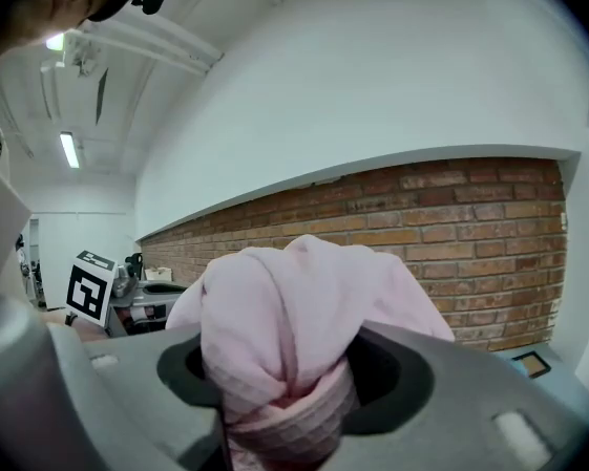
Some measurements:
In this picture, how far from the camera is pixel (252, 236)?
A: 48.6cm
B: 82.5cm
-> B: 82.5cm
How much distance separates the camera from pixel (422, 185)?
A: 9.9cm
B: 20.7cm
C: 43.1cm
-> C: 43.1cm
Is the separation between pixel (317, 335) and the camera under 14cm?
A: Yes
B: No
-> A: Yes
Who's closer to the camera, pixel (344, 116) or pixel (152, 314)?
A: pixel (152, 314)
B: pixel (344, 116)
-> A: pixel (152, 314)
